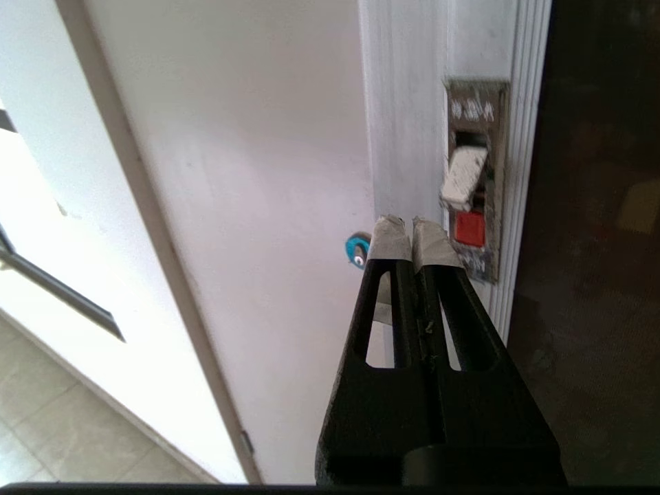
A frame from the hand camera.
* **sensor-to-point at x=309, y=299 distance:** 74.1 cm
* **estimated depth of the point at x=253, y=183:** 69.2 cm
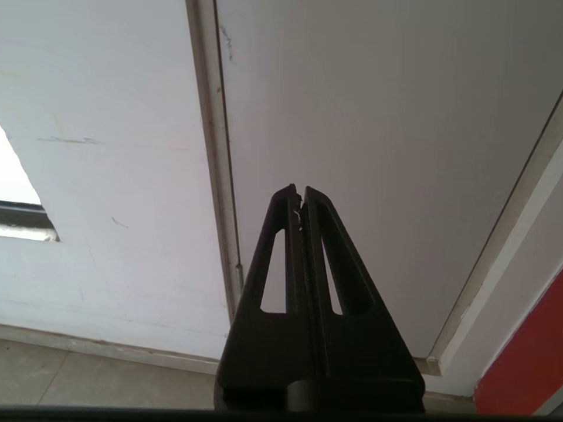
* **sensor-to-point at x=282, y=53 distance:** 64.1 cm
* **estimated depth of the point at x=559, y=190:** 64.0 cm
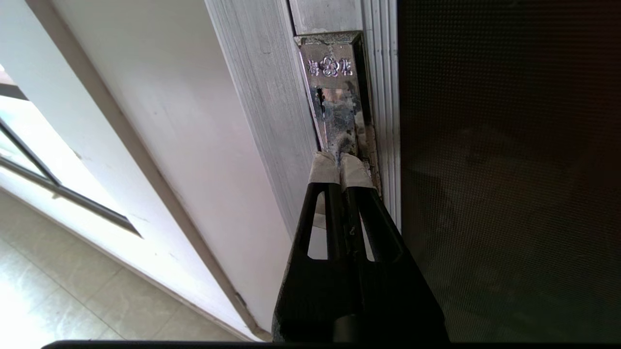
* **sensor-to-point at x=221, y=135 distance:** 60.3 cm
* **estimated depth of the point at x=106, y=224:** 164.6 cm
